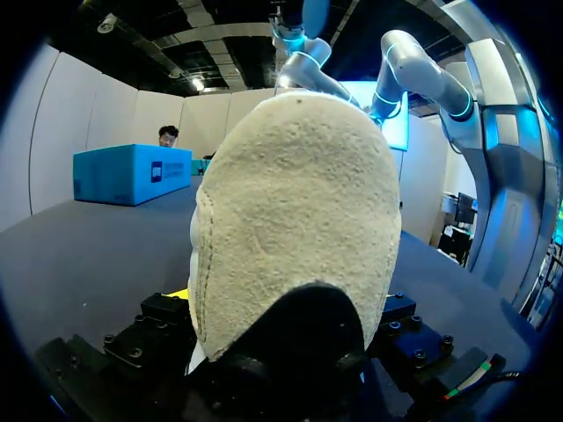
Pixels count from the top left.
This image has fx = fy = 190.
Query: Between the spot at pixel (x=124, y=203) and the spot at pixel (x=325, y=216), what's the distance? Give it in cm. Just the number.
Result: 45.8
Query: Checking: how far is the spot at pixel (x=273, y=66) from my camera right now? Give it in cm. Just the number.
Result: 416.7
Query: Distance of the spot at pixel (x=325, y=216) from camera < 10 cm?
Result: Yes.
Query: the camera and the spot at pixel (x=208, y=91) more than 260 cm apart?
Result: Yes.
Query: The spot at pixel (x=297, y=279) closer than 3 cm to the lens?
Result: No.
Query: From this vantage point, how far off is the spot at pixel (x=124, y=203)? Give it in cm. Just the number.
Result: 31.9
Query: Which one is more distant from the lens: the spot at pixel (x=227, y=170) or the spot at pixel (x=240, y=82)?
Result: spot at pixel (x=240, y=82)
